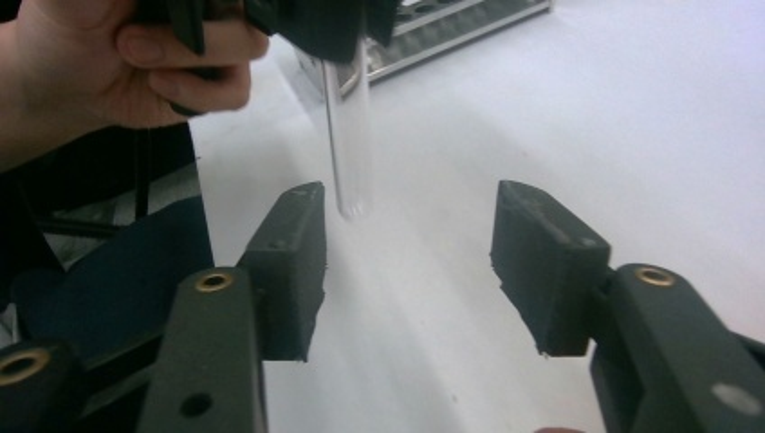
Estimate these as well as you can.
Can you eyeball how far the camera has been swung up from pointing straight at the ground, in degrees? 44 deg.
